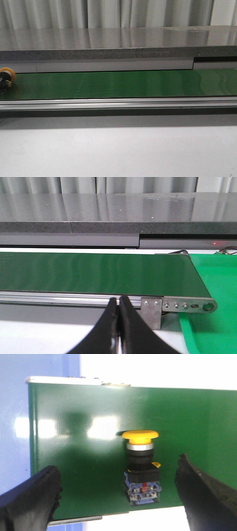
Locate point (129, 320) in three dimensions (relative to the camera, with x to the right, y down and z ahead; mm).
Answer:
(4, 27, 84)

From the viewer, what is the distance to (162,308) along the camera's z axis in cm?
28.0

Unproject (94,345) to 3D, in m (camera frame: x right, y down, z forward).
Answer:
(-0.009, 0.031, 0.066)

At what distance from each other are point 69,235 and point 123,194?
1.794 feet

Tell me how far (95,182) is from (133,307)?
1.097m

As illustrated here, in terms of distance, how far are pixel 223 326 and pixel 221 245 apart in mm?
336

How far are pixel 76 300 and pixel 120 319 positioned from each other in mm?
224

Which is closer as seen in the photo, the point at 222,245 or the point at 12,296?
the point at 12,296

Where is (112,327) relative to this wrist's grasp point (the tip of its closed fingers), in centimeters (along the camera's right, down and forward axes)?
(-0.4, -0.3, -3.8)

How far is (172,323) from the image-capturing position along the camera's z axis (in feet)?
1.033

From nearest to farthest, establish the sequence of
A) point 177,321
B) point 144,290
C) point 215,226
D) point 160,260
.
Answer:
point 144,290
point 177,321
point 160,260
point 215,226

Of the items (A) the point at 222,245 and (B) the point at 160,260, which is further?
(A) the point at 222,245

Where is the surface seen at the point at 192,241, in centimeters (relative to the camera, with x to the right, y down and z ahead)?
(22.5, -6.4, 56.8)

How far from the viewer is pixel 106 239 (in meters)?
0.592

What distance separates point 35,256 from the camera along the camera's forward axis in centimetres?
41.7

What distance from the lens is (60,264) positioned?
0.378 meters

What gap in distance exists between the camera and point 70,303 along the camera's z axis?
30.5cm

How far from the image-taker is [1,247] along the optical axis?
639mm

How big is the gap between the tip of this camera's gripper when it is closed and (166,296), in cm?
17.5

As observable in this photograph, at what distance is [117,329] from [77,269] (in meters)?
0.289

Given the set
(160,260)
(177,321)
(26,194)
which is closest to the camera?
(177,321)

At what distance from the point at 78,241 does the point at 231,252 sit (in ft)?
1.531

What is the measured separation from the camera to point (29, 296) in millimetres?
307

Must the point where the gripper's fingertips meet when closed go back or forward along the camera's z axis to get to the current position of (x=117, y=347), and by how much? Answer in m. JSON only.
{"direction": "back", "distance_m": 0.047}

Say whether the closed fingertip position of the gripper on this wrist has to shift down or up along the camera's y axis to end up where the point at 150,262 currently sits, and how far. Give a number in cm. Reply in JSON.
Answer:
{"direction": "up", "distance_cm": 3.0}

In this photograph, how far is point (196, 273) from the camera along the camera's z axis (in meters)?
0.333

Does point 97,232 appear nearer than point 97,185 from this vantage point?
Yes
